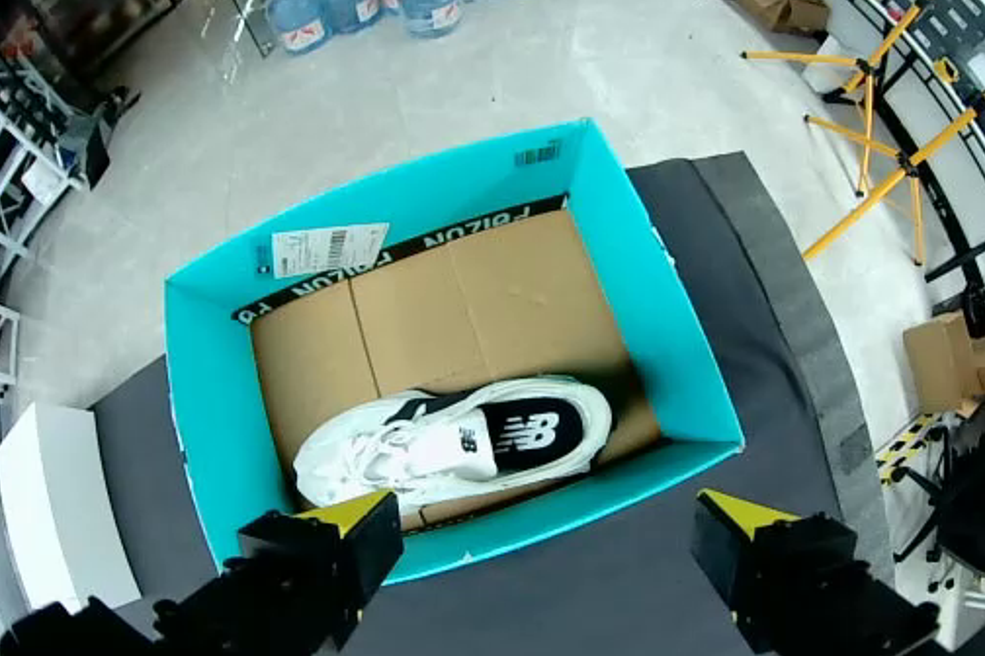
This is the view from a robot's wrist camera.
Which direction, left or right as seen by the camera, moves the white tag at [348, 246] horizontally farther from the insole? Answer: left
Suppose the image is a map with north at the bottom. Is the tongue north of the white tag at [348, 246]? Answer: yes
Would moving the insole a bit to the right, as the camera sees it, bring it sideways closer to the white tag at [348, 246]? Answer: no
